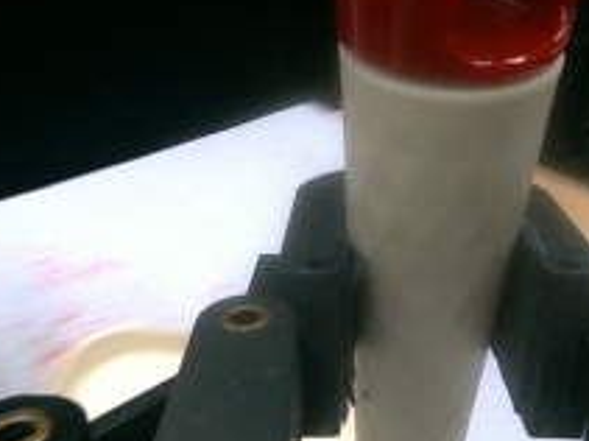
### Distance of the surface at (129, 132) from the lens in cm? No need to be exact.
The estimated depth of the surface at (129, 132) from the camera is 121 cm.

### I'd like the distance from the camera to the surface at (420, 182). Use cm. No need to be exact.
The range from the camera to the surface at (420, 182) is 7 cm.

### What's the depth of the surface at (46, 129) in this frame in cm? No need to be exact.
The camera depth at the surface at (46, 129) is 110 cm.

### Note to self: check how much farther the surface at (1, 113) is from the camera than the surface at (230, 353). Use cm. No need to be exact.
The difference in camera distance, the surface at (1, 113) minus the surface at (230, 353), is 97 cm.

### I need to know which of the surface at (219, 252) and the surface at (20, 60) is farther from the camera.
Out of the surface at (219, 252) and the surface at (20, 60), the one further from the camera is the surface at (20, 60).

